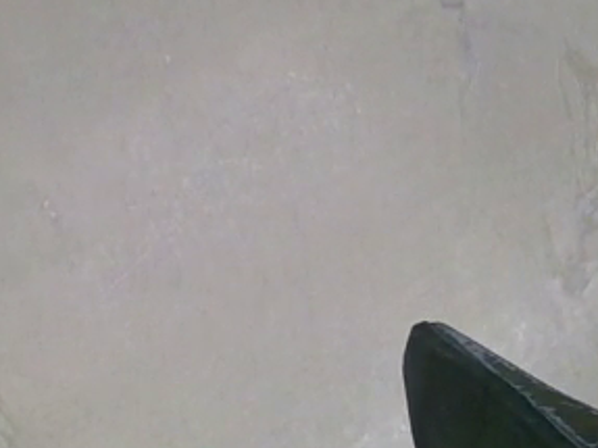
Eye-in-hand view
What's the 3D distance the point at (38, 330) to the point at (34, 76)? About 0.114m.
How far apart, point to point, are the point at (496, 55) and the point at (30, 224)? About 0.247m.
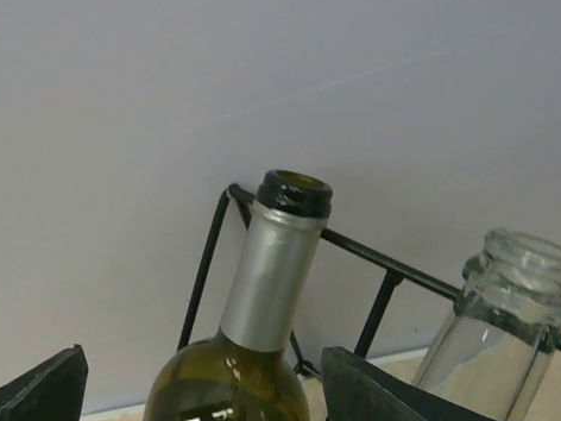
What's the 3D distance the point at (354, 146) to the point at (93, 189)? About 0.119m.
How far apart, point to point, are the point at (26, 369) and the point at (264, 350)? About 0.235m.
